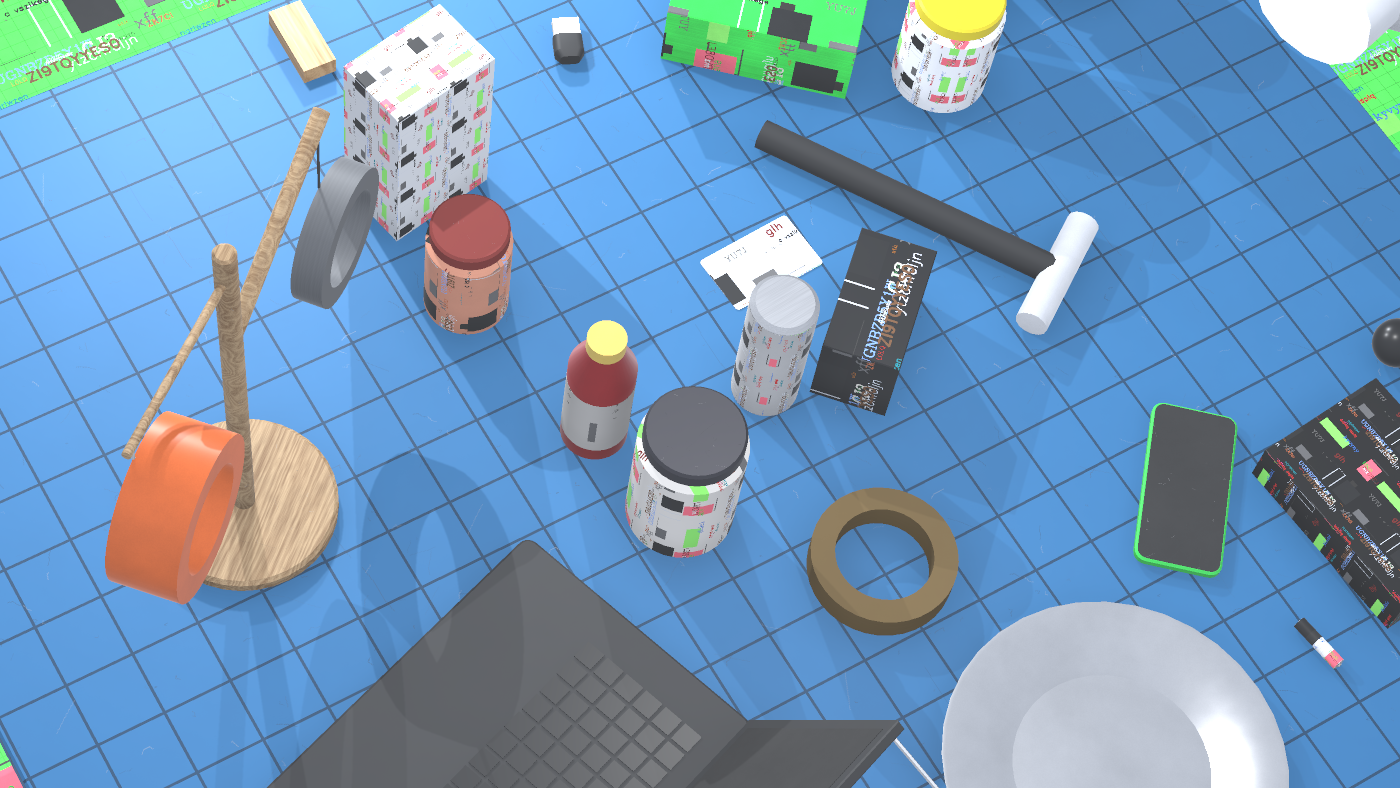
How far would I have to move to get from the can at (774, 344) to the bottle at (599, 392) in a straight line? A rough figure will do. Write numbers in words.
fourteen centimetres
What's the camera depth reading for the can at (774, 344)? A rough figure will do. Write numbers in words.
two hundred fourteen centimetres
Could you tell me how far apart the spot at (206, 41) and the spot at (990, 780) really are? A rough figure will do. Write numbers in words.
eighty-eight centimetres
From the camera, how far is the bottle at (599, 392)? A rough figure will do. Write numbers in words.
two hundred twelve centimetres
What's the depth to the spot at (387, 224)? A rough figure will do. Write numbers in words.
two hundred twenty-eight centimetres
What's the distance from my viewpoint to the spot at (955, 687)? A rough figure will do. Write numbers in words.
two hundred thirteen centimetres
